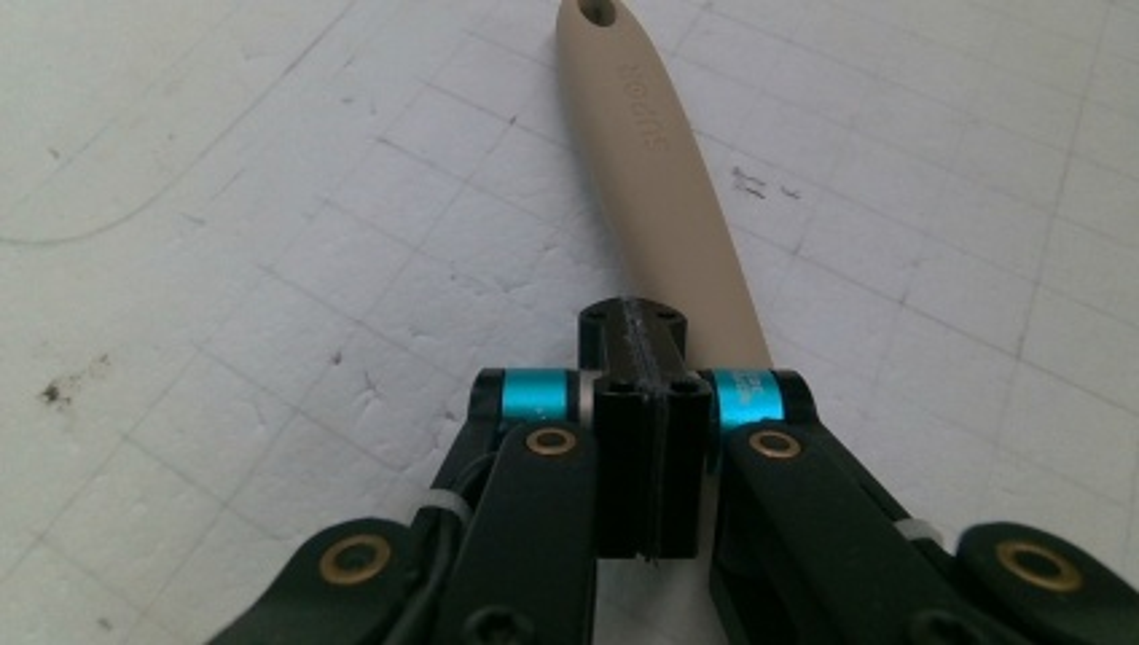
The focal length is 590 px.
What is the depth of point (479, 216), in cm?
12.6
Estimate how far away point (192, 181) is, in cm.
12.8
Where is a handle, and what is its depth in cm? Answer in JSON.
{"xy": [619, 95], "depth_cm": 10.8}
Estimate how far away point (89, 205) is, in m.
0.12
